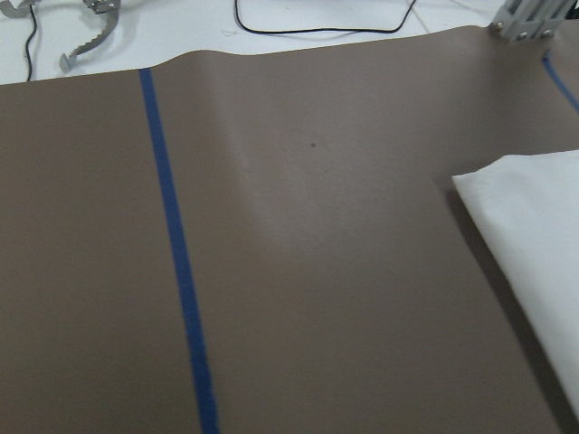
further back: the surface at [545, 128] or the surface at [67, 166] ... the surface at [545, 128]
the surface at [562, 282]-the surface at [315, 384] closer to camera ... the surface at [315, 384]
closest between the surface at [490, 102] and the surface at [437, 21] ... the surface at [490, 102]
